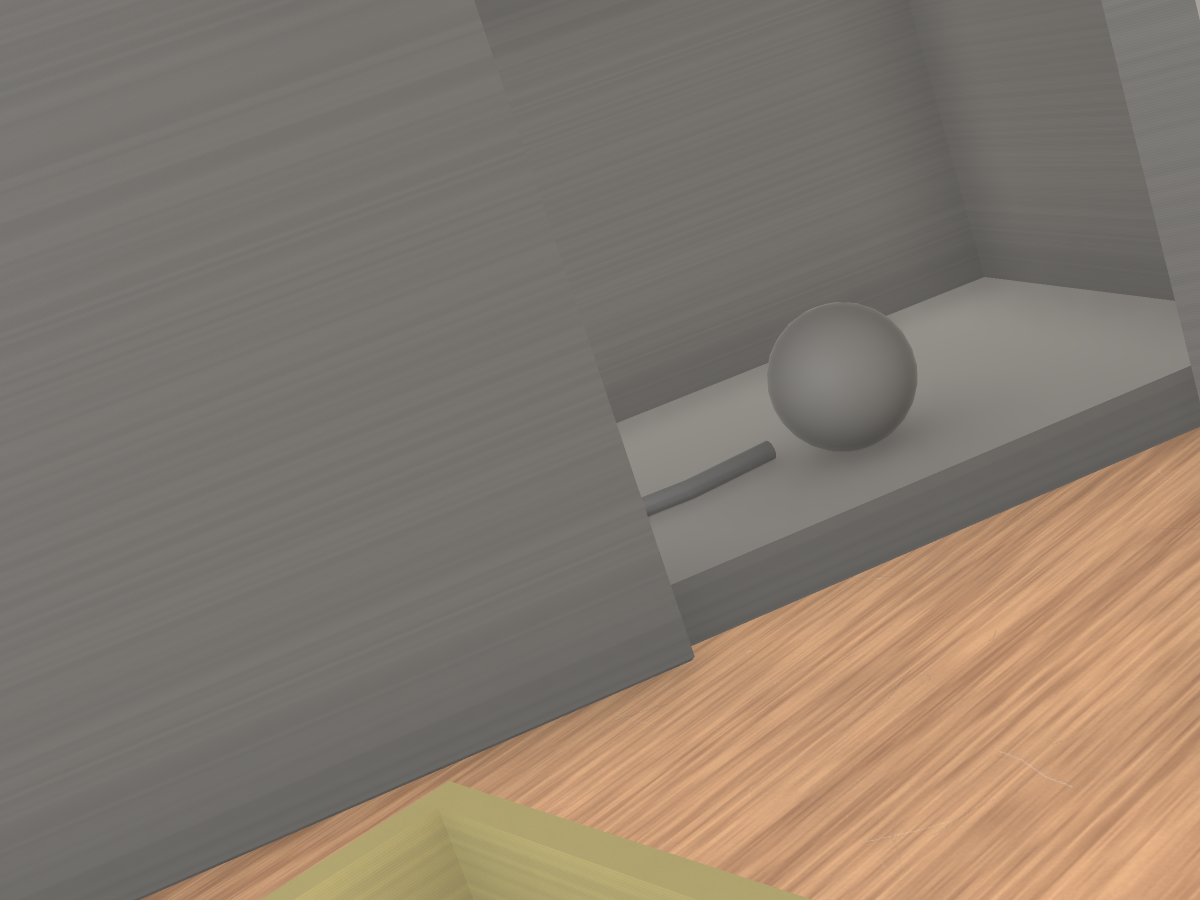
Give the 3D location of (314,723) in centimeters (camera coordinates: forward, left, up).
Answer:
(40.3, 6.7, -6.4)

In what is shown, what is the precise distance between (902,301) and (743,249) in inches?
2.64

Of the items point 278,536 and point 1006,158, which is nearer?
point 278,536

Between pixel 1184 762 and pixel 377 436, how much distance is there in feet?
0.618

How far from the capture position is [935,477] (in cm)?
45.5

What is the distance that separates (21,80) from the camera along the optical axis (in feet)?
1.193

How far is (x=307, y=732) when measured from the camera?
1.323 ft

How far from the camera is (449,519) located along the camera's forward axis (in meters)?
0.405

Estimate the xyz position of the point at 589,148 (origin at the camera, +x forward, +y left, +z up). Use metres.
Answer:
(0.602, 0.004, 0.106)

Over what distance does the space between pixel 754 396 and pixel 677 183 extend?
0.273 ft

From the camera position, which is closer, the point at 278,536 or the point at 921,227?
the point at 278,536

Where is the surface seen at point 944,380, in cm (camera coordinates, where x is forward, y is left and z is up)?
(53.6, -10.7, 2.2)

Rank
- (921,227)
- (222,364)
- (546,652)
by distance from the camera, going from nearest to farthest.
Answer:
1. (222,364)
2. (546,652)
3. (921,227)

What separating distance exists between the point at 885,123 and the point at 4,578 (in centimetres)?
37.7

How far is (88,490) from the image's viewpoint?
38.1 cm

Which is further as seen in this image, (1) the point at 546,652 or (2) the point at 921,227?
(2) the point at 921,227

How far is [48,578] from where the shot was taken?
0.381 meters

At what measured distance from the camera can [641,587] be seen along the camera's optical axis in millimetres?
421

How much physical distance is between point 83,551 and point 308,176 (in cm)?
9.7

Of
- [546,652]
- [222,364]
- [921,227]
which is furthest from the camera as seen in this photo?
[921,227]

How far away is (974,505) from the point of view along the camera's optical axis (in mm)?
460

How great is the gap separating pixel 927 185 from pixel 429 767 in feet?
1.082

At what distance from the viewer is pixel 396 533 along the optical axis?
1.317 ft
